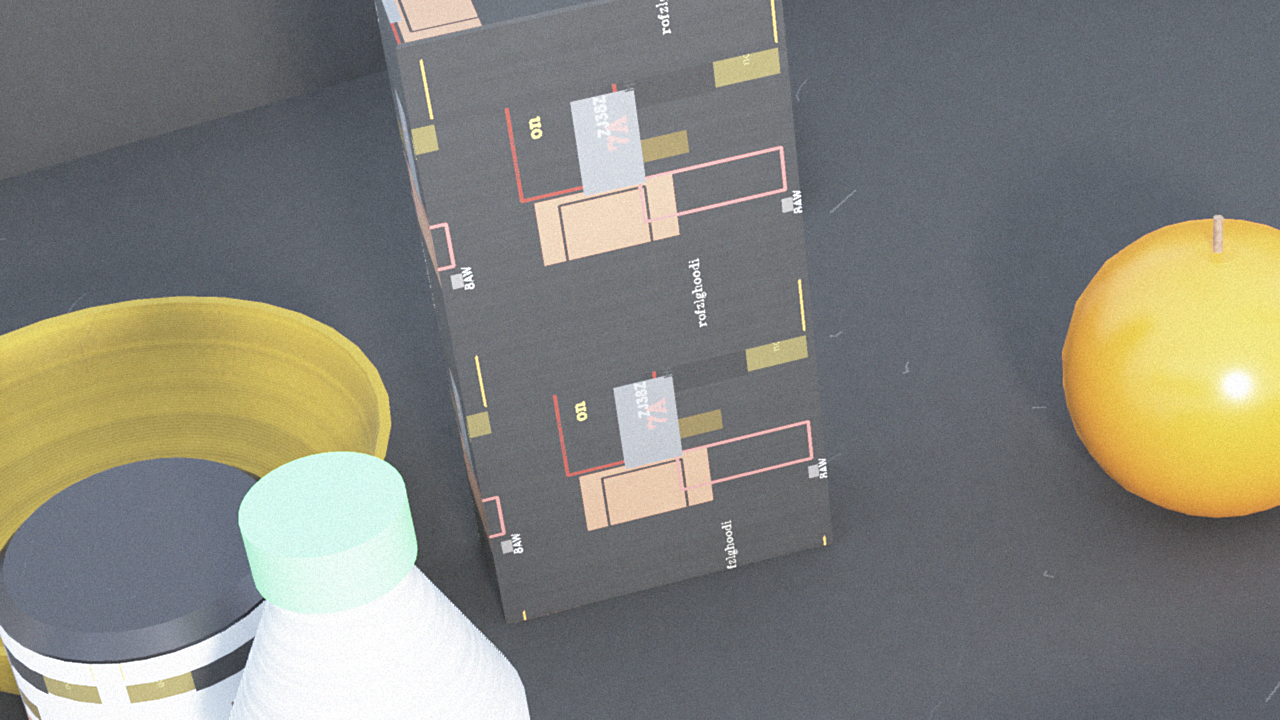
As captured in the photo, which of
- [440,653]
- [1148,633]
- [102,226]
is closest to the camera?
[440,653]

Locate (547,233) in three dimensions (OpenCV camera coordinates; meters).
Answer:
(-0.023, -0.031, 0.641)

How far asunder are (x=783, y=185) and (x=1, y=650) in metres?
0.225

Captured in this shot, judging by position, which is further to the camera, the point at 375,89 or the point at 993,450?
the point at 375,89

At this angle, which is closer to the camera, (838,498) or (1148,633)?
(1148,633)

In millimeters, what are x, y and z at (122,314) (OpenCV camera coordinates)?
(-152, -13, 768)

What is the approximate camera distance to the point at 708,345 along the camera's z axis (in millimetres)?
671

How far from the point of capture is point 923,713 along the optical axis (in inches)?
25.98

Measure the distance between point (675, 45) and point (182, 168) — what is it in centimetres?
35.1

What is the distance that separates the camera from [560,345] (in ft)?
2.165

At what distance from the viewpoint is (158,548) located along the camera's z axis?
1.811ft

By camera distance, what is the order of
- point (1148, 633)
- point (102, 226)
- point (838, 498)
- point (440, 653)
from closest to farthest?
point (440, 653) < point (1148, 633) < point (838, 498) < point (102, 226)

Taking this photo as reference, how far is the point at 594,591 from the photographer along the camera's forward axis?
70.6 cm

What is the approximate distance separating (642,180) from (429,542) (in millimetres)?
151

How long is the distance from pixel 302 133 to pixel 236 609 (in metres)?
0.425

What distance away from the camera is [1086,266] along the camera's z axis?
81.3 cm

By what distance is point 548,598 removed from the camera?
70.4 cm

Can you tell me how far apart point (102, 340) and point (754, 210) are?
0.222 m

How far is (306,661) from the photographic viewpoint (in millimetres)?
469

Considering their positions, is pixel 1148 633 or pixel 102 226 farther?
pixel 102 226

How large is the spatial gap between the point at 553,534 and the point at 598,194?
0.103 metres

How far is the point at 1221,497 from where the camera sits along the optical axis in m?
0.678

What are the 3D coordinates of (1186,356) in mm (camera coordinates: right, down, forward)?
(139, -1, 664)
